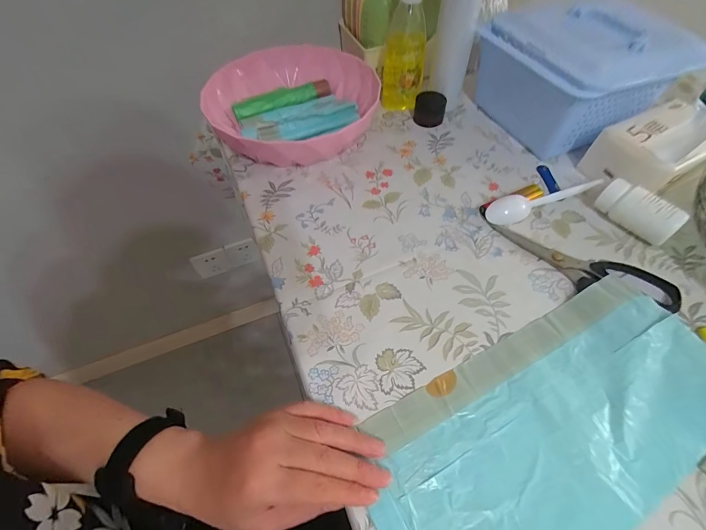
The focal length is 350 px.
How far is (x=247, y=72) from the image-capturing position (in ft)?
1.730

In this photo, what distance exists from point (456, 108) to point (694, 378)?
435 millimetres

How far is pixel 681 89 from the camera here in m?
0.549

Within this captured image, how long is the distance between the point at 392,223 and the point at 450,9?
0.289 meters

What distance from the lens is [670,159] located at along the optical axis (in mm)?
363

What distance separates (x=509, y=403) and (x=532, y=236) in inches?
7.65

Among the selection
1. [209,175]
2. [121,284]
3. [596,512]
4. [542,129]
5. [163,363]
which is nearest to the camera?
[596,512]

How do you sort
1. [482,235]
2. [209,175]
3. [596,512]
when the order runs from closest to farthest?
[596,512] → [482,235] → [209,175]

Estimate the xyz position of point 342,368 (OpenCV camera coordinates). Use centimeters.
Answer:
(-1.0, 9.2, 31.0)

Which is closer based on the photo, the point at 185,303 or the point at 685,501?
the point at 685,501

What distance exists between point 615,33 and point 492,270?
1.098 feet

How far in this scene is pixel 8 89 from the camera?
1.881 ft

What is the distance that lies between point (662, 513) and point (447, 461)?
149 mm

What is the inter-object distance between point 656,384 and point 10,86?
3.097 feet

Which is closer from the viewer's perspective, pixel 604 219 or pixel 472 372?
pixel 472 372

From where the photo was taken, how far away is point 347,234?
15.80 inches

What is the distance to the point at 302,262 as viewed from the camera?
38.2cm

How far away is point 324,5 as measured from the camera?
857 mm

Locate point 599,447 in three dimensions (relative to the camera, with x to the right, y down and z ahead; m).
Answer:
(0.188, 0.140, 0.267)

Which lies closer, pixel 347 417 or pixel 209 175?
pixel 347 417

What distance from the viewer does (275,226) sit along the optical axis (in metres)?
0.410

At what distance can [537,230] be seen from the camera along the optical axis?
1.310ft

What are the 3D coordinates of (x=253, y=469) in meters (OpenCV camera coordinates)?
(-0.069, 0.142, 0.243)
